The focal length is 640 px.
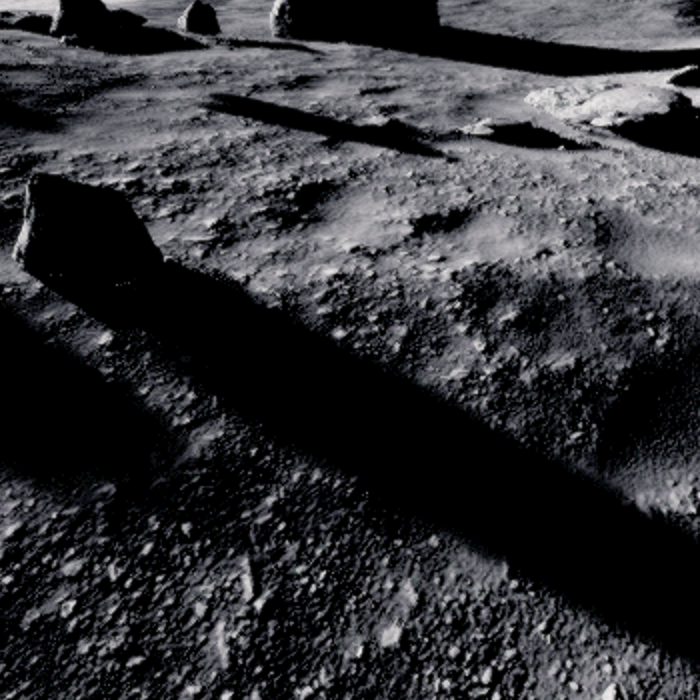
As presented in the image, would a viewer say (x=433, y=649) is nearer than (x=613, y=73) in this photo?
Yes

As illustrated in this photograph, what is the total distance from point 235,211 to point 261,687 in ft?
10.3

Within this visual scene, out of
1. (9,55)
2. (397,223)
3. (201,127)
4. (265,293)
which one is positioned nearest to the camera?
(265,293)

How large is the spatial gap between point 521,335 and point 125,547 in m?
2.13

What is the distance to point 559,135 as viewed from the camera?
21.4 feet

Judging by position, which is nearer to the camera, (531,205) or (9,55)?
(531,205)

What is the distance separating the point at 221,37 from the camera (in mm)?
12027

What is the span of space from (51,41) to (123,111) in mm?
4124

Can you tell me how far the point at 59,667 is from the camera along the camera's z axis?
84.2 inches

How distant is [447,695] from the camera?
209 cm

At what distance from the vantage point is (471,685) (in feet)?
6.92

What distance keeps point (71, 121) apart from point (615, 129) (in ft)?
18.3

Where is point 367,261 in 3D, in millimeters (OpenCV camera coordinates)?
(114, -542, 3850)

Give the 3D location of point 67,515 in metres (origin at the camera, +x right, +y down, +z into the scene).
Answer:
(-1.06, 0.62, 2.53)

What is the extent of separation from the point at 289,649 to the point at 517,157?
4882 mm

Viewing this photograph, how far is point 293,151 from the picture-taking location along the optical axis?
566 centimetres

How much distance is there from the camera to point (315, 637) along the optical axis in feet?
7.28

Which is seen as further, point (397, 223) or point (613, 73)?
point (613, 73)

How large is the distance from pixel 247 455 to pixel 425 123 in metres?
5.03

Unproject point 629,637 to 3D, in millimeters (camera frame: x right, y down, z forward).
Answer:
(989, 1009, 2218)

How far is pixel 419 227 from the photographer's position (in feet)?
14.2

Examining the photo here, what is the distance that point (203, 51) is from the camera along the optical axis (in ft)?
31.8

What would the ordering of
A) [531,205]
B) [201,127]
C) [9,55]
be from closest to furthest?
[531,205], [201,127], [9,55]
